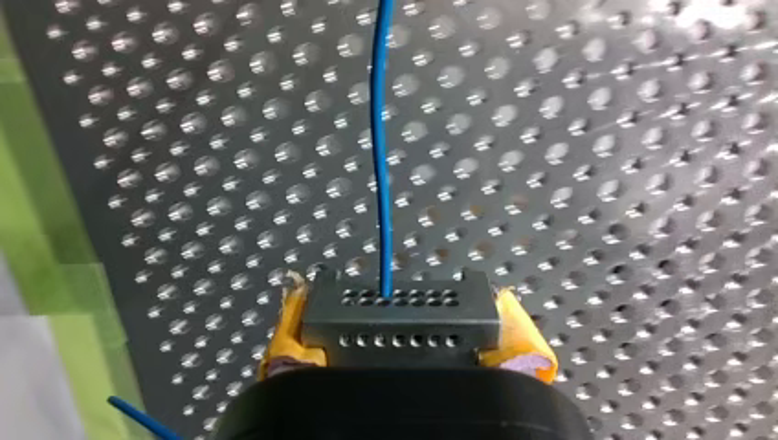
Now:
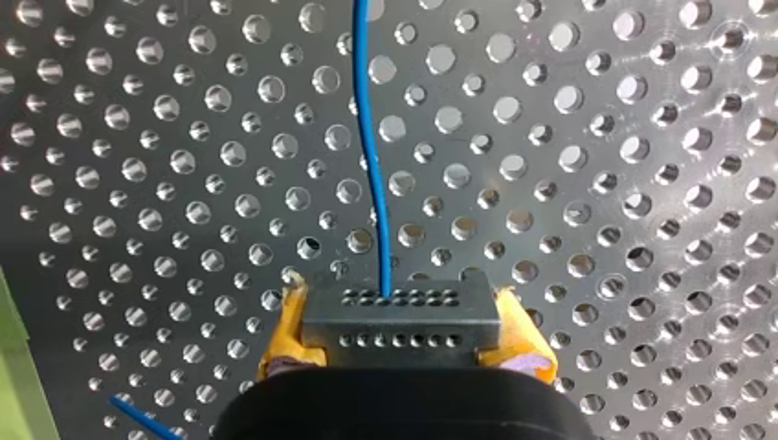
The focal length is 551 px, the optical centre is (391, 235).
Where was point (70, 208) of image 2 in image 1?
[165, 236]
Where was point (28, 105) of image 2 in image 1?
[136, 156]
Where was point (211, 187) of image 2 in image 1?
[280, 220]
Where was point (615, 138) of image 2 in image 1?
[597, 182]
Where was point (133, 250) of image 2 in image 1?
[214, 269]
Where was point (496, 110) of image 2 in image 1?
[504, 161]
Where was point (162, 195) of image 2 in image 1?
[240, 226]
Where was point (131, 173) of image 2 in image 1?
[216, 209]
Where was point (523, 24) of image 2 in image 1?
[525, 97]
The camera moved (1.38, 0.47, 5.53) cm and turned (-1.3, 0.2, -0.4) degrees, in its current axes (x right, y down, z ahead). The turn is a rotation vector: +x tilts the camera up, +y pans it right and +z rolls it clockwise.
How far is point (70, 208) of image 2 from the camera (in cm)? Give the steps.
Same point in image 1: (165, 236)
Lens distortion: small
Corrected for the turn = (165, 236) rotated by (1.3, -0.2, 0.4) degrees = (163, 222)
Shift in x = 163 - 70 = 93 px
Pixels from centre = 163 - 391 = -228 px
Depth = (focal length * move right - pixels from centre * move ahead) / shift = (551 * 1.38 - (-228) * 5.53) / 93 = (760.38 - (-1260.84)) / 93 = 2021.22 / 93 = 21.7 cm
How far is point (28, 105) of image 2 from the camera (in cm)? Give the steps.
Same point in image 1: (136, 156)
Lens distortion: small
Corrected for the turn = (136, 156) rotated by (1.3, -0.2, 0.4) degrees = (133, 141)
Shift in x = 133 - 28 = 105 px
Pixels from centre = 133 - 391 = -258 px
Depth = (focal length * move right - pixels from centre * move ahead) / shift = (551 * 1.38 - (-258) * 5.53) / 105 = (760.38 - (-1426.74)) / 105 = 2187.12 / 105 = 20.8 cm
